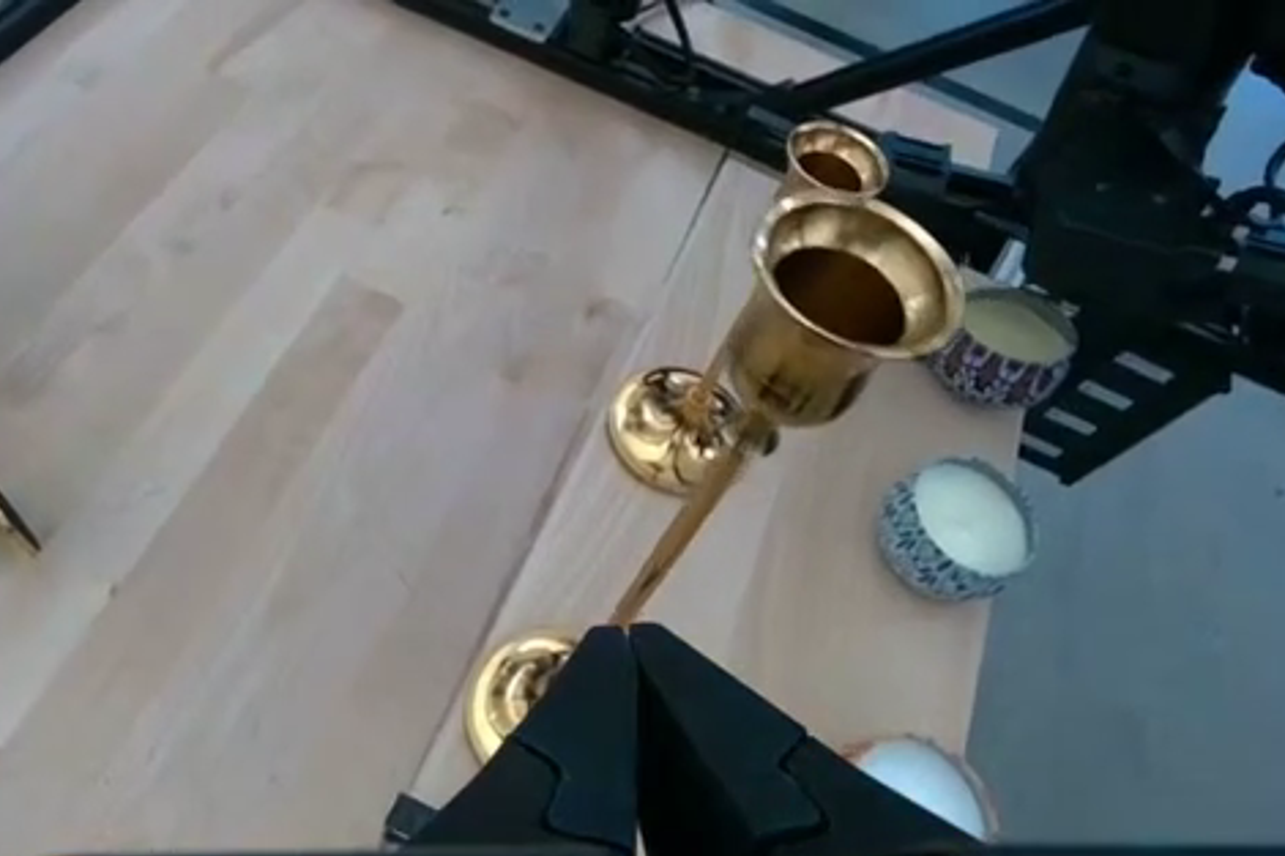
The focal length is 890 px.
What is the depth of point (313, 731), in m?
0.46
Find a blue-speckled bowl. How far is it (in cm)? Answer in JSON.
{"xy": [920, 562], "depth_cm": 37.3}
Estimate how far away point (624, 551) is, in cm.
37.5
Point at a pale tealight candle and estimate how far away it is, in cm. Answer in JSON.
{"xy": [974, 523], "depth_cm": 38.8}
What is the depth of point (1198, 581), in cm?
166.2
